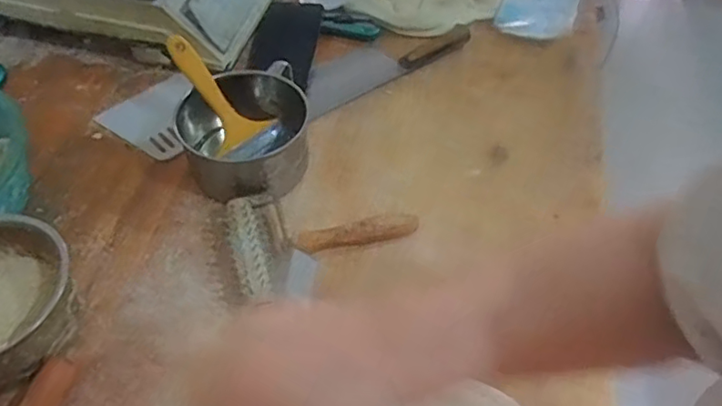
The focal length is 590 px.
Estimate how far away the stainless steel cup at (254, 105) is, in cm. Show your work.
Opposite edges: (174, 126), (308, 126)
Physical size ≈ 15.1 cm
Apparent size = 308 - 174 = 134 px
Distance from the camera = focal length * physical size / apparent size = 590 * 15.1 / 134 = 66.5 cm
